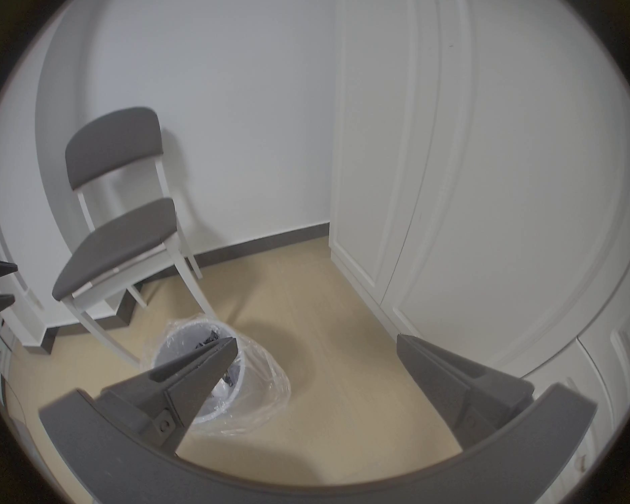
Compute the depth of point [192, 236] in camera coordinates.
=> 74.7 cm
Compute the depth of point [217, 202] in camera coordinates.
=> 72.4 cm
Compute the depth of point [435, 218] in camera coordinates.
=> 30.7 cm
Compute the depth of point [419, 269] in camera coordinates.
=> 37.9 cm
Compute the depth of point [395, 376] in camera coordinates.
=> 45.4 cm
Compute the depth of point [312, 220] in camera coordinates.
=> 100.9 cm
